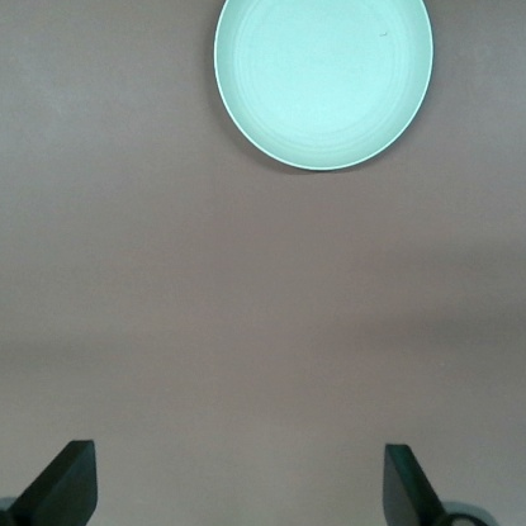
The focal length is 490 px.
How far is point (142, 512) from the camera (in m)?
0.67
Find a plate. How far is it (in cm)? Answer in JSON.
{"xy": [322, 51], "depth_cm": 52.2}
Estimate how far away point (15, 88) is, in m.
0.53
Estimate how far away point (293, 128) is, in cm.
54.1
